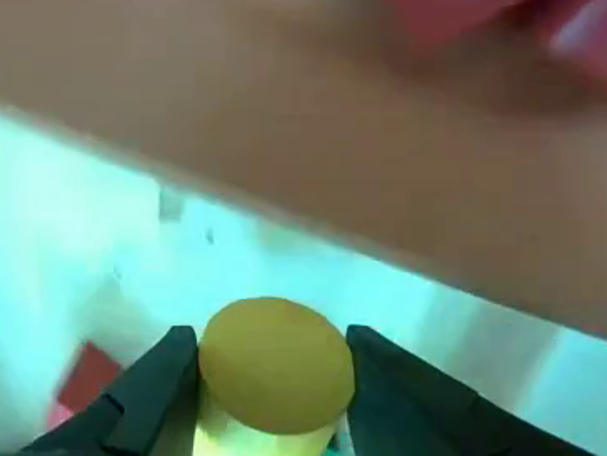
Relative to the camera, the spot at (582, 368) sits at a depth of 19.1 cm.
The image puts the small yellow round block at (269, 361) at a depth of 9.0 cm.
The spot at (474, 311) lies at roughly 18.0 cm from the camera.
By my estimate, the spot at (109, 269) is 17.4 cm from the camera.
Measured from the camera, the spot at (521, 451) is 6.2 cm away.
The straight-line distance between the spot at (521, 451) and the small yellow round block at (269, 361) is 4.1 cm.
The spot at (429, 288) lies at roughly 17.6 cm from the camera.
